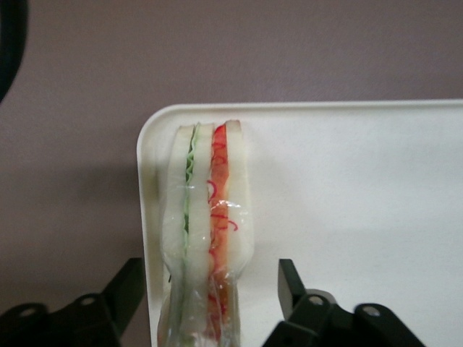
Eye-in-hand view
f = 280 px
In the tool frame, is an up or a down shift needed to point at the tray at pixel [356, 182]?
up
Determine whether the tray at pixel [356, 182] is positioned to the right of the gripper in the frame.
Yes
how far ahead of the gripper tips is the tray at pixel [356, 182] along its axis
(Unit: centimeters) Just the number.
6.3
